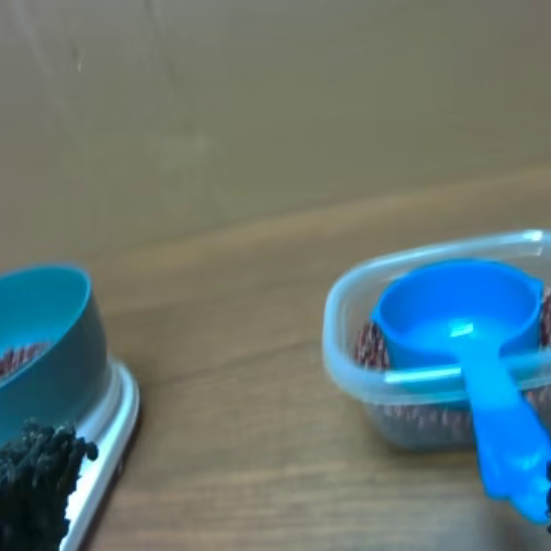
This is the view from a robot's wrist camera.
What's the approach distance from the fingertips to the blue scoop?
Estimated 20.2 centimeters.
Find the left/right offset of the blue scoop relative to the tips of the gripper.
Approximately 8.4 centimeters right.
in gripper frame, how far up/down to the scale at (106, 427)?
You'd move 15.4 centimeters down.
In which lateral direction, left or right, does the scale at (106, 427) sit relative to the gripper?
The answer is left.
